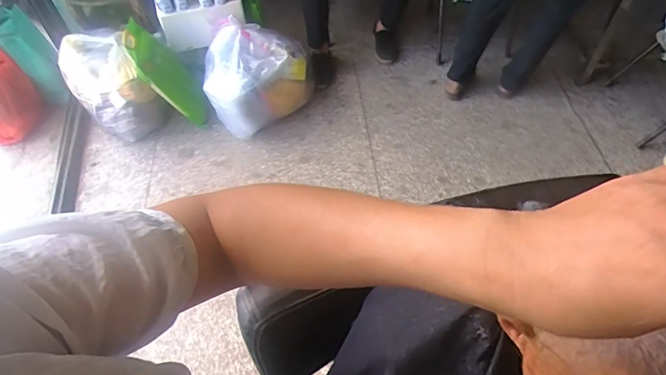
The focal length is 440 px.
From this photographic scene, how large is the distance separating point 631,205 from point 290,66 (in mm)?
1681

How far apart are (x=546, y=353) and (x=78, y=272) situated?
1.075 ft

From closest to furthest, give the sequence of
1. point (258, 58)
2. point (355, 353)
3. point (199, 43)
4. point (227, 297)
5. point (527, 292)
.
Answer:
point (527, 292) → point (355, 353) → point (227, 297) → point (258, 58) → point (199, 43)

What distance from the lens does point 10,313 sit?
0.195 metres

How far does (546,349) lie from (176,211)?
0.295m

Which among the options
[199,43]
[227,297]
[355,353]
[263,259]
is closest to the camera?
[263,259]

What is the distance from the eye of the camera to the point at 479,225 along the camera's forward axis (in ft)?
0.733

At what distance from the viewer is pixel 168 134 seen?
182.2 cm

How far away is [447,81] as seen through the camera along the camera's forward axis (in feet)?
6.898

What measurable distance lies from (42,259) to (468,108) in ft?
6.447

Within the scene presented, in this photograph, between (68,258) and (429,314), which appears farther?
(429,314)

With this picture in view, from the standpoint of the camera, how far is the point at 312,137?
190.4cm

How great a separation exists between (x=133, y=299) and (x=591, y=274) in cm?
23.2

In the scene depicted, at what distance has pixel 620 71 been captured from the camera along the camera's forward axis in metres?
1.902

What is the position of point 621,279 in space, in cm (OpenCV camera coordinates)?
(12.2, 3.9, 18.7)

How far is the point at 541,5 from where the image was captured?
1515mm

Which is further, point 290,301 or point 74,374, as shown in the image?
point 290,301

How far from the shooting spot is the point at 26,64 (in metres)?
1.771

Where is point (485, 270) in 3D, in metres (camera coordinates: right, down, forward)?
(0.073, 0.040, 0.211)

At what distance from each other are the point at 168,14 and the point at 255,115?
1.690ft

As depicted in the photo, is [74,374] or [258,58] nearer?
[74,374]

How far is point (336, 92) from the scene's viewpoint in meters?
1.923

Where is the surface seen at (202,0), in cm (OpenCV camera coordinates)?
(-50.3, -72.1, 170.4)
